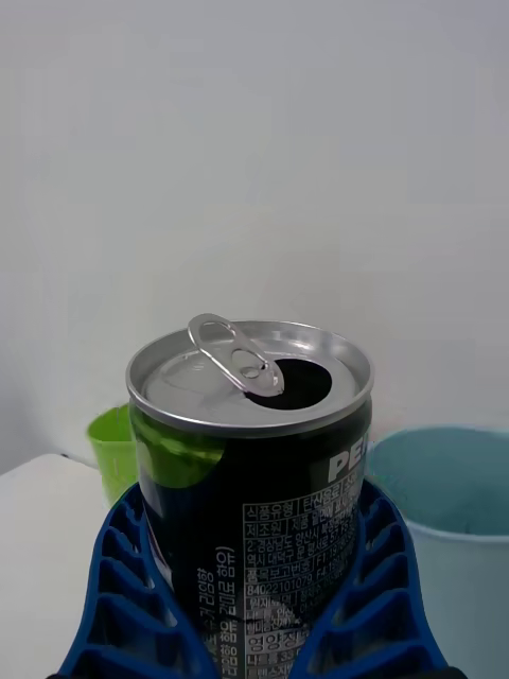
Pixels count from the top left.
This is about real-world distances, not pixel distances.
How far from the spot at (304,204) is the spot at (304,127)?
0.076 m.

How far from the spot at (260,282) is the spot at (143,238)?
0.198 m.

How far from the spot at (453,192) is the spot at (80,238)?
0.542 m.

Which is nearer to the camera, would you say: the spot at (260,282) or the spot at (143,238)?
The spot at (260,282).

Which lies at the greater depth: the spot at (74,601) or the spot at (304,204)?
The spot at (74,601).

Let me know whether the spot at (80,238) is farther from the camera than 0.33 m. True or false?
True.

The spot at (304,127) — depth?
0.428 m.

